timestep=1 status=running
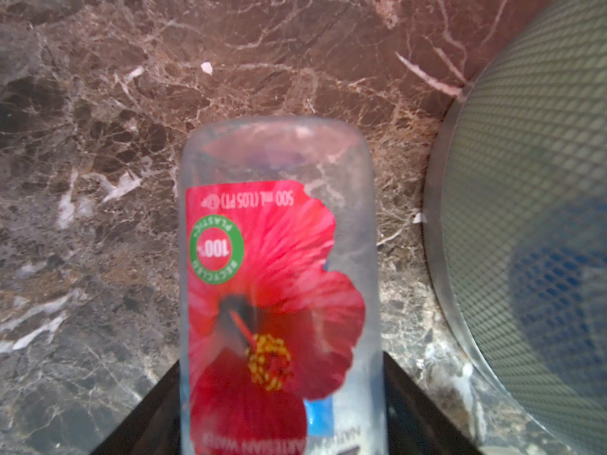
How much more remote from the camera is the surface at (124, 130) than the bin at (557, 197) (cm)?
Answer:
4.6 centimeters
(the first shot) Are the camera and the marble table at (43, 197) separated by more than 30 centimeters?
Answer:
no
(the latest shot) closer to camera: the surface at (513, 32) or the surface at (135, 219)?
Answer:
the surface at (135, 219)
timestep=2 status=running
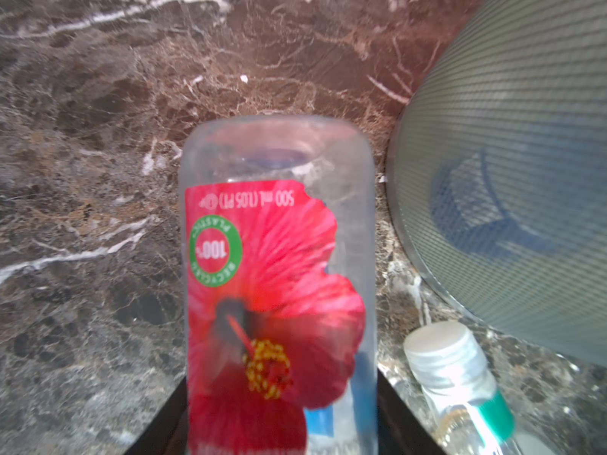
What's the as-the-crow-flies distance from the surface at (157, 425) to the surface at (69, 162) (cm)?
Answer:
19.5 centimeters
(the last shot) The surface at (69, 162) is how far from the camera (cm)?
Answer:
17.0 centimeters
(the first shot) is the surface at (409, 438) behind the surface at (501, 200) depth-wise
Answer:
no
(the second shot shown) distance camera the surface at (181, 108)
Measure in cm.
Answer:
18.9 centimeters
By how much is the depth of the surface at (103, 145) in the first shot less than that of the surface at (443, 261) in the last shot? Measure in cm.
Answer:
4.8 centimeters
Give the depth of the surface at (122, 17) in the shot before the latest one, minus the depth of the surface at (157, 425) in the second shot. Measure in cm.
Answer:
6.4 centimeters
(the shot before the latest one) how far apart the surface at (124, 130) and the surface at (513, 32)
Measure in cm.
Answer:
22.3 centimeters
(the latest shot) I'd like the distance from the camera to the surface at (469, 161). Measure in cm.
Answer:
12.6 centimeters
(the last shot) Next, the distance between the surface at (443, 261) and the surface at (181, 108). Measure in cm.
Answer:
21.2 centimeters
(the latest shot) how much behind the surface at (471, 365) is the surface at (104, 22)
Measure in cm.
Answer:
3.7 centimeters
